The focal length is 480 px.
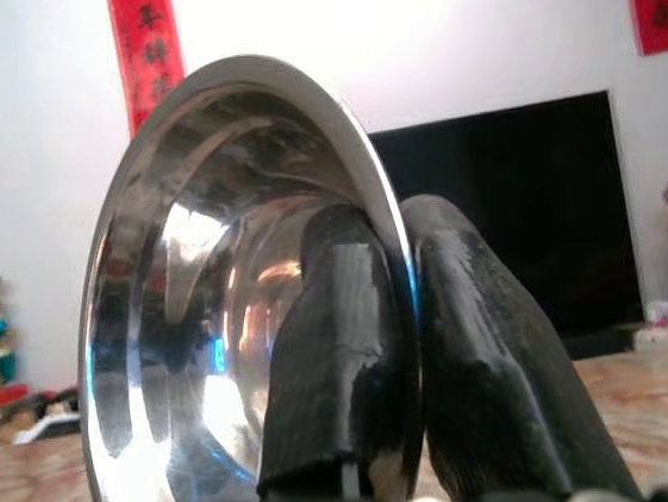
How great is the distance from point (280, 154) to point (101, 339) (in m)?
0.10

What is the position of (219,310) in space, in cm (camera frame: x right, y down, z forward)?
(-4.1, 2.1, 17.2)

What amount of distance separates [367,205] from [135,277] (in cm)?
12.5

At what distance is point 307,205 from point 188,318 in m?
0.07

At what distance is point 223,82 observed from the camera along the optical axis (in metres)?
0.12

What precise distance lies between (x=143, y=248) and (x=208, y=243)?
24 mm

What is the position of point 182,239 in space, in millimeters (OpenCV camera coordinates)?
(-54, -5, 172)

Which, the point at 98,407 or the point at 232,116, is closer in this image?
the point at 232,116

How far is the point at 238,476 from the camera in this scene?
0.16 metres

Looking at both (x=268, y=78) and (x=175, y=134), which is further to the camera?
(x=175, y=134)

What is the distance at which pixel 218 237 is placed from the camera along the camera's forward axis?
0.17 metres

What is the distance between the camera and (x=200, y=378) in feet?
0.57

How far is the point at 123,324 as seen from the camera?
0.573 ft

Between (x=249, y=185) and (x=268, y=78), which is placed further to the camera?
(x=249, y=185)

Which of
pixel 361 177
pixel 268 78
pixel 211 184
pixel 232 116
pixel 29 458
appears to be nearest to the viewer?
pixel 361 177

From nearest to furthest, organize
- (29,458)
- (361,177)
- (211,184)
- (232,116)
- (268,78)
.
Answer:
(361,177) < (268,78) < (232,116) < (211,184) < (29,458)

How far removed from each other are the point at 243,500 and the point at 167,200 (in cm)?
10.2

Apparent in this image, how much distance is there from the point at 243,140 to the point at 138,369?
0.09 metres

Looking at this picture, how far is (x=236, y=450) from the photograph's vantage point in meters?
0.16

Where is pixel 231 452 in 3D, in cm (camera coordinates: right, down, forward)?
(-3.5, 6.8, 16.3)

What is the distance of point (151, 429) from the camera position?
16.7 cm

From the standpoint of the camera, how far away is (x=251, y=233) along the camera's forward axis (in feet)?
0.54

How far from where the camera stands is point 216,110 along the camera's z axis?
13.4 centimetres
